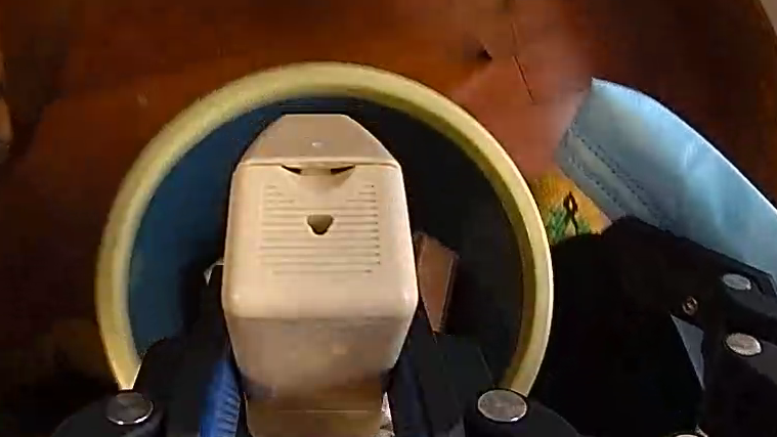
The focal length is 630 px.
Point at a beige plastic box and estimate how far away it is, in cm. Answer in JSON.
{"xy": [318, 254], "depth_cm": 7.5}
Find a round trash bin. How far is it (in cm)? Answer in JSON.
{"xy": [139, 192], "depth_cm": 30.9}
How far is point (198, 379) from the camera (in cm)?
8.6
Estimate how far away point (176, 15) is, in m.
0.618
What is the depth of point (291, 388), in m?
0.097
